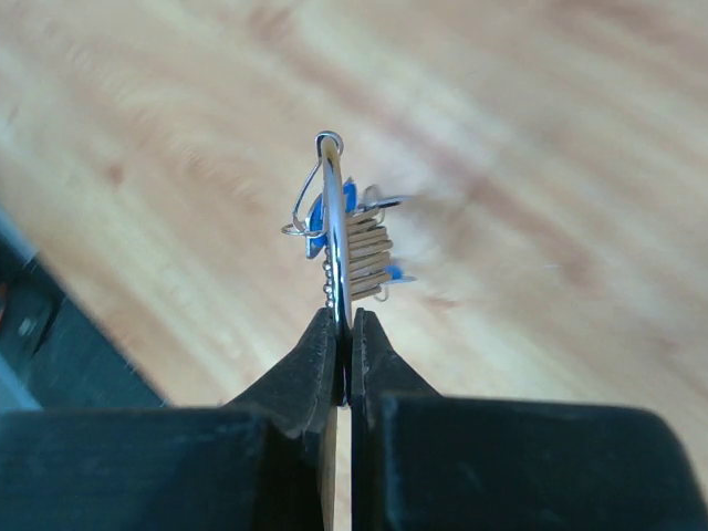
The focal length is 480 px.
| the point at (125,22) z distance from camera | 33.5 cm. |
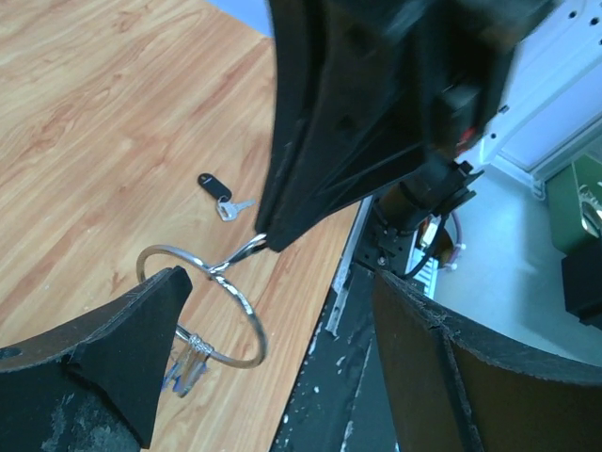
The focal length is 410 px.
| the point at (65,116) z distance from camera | 46.2 cm. |
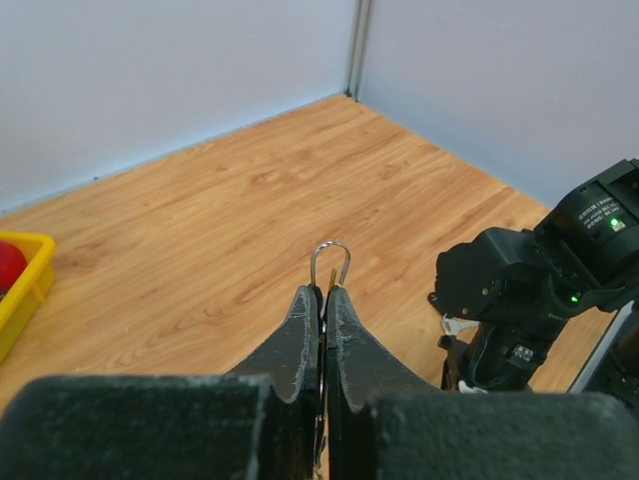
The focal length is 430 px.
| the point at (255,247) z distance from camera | 63.5 cm. |
